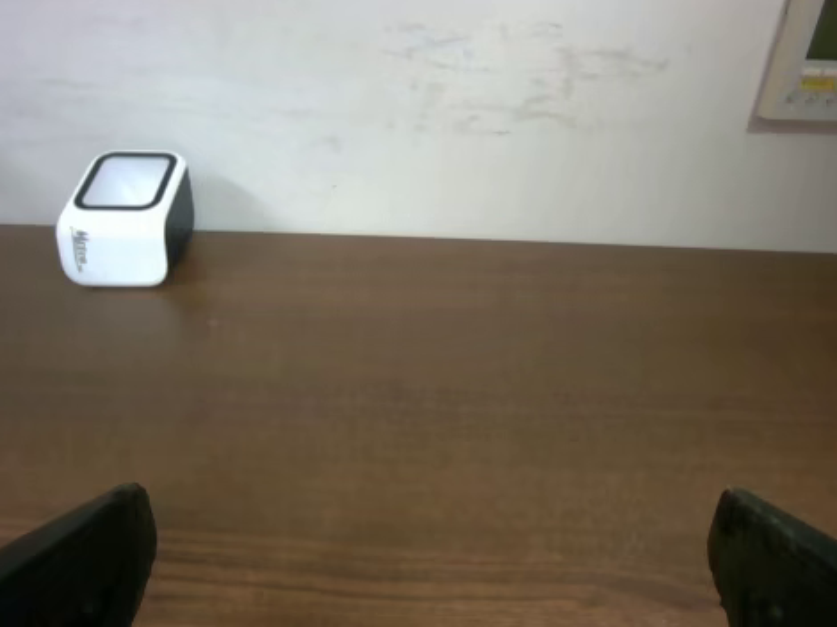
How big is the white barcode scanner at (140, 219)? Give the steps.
True size ~ 11.7 cm
Endpoints: (59, 219), (193, 219)
Size in pixels = 193 - 59 = 134 px
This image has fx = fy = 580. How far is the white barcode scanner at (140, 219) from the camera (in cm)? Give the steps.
Depth = focal length * true size / size in pixels = 580 * 11.7 / 134 = 50.6 cm
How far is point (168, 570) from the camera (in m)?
0.271
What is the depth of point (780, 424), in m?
0.378
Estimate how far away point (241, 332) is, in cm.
45.4
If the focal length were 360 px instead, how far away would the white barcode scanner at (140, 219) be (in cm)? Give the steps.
Depth = focal length * true size / size in pixels = 360 * 11.7 / 134 = 31.4 cm
